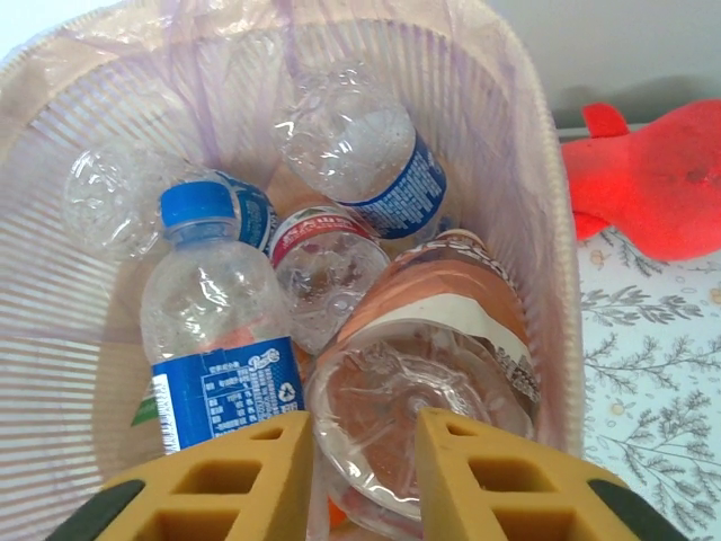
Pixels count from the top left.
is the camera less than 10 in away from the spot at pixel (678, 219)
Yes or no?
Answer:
no
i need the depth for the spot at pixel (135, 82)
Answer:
9.1 in
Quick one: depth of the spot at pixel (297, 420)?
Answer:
3.3 in
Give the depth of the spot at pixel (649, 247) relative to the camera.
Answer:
14.7 in
